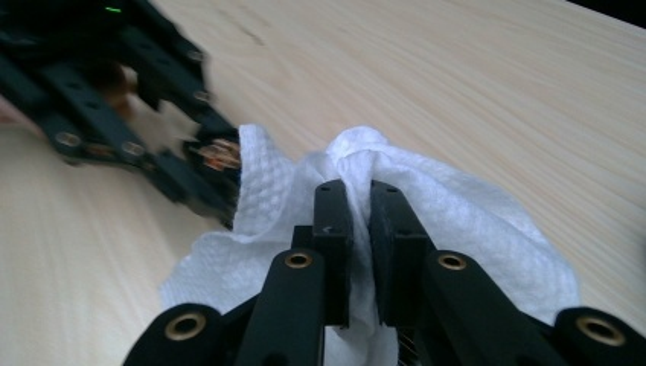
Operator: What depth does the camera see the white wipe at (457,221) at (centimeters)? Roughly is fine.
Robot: I'd estimate 11 centimeters.
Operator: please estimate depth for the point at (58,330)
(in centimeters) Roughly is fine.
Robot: Estimated at 16 centimeters.
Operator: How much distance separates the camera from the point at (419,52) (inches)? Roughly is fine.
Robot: I'd say 12 inches.
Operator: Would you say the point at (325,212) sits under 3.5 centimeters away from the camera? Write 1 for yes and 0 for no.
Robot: 0
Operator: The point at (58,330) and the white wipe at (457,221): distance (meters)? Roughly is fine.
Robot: Somewhere around 0.19 meters.
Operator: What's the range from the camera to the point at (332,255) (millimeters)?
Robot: 73 millimeters.
